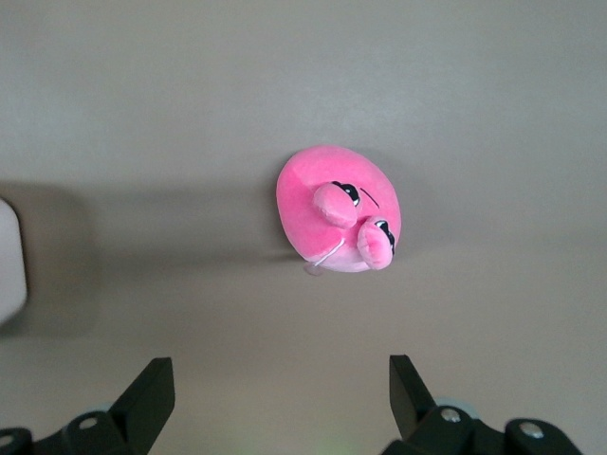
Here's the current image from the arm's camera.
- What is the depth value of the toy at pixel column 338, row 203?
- 14.6 inches
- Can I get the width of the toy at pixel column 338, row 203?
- 6.1 inches
